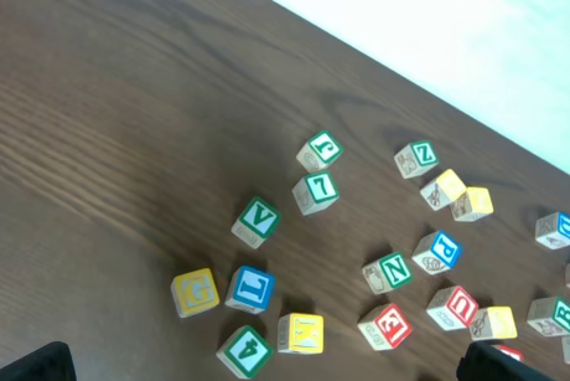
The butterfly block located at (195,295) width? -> I'd say 3.3 centimetres.
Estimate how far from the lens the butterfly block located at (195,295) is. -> The camera is 31.6 centimetres from the butterfly block located at (195,295).
